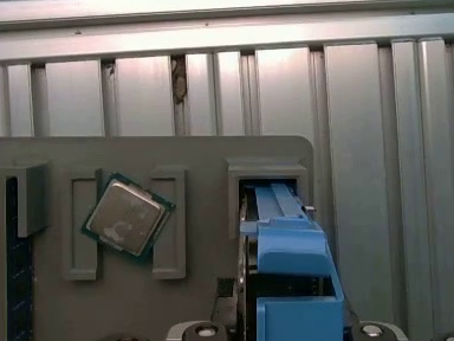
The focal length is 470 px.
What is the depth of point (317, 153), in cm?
27.2
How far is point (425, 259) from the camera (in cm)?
27.4
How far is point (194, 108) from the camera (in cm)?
26.9
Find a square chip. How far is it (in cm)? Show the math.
Pixel: (127, 220)
Opposite edges: (99, 202), (157, 235)
Size in pixels = sqrt((157 - 99)**2 + (235 - 202)**2) = 67 px
Real size ~ 3.5 cm
Depth = focal length * real size / size in pixels = 470 * 3.5 / 67 = 24.6 cm
